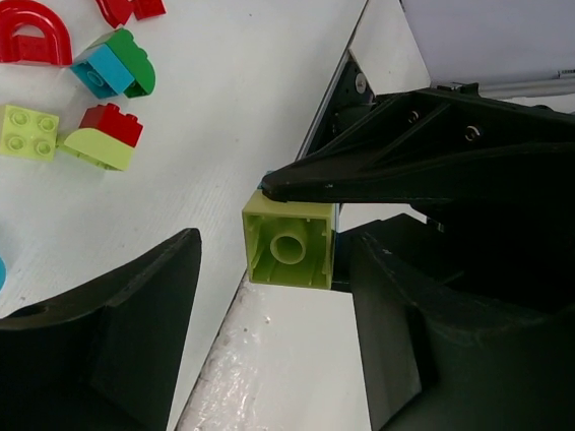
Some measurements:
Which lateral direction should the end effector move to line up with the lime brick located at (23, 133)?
Left.

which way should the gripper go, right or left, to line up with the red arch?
Left.

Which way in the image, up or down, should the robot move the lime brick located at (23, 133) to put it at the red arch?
Up.

